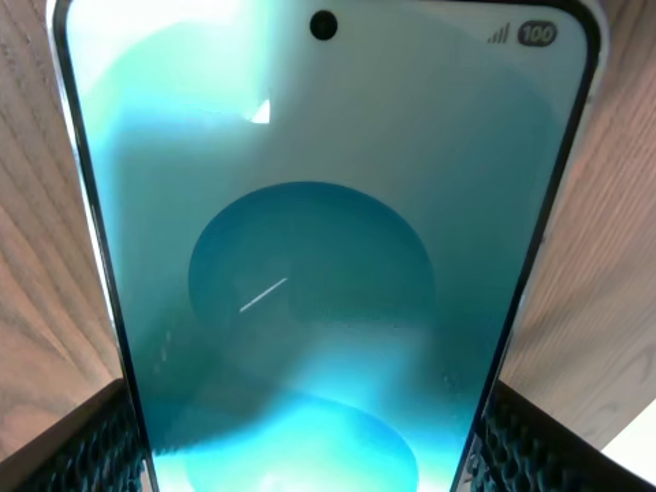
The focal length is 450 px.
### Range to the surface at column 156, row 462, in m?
The depth is 0.097 m.

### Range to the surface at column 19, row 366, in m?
The depth is 0.191 m.

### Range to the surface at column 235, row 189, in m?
The depth is 0.066 m.

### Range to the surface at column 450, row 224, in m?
The depth is 0.068 m.

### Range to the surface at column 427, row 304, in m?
The depth is 0.074 m.

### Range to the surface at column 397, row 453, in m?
The depth is 0.092 m.

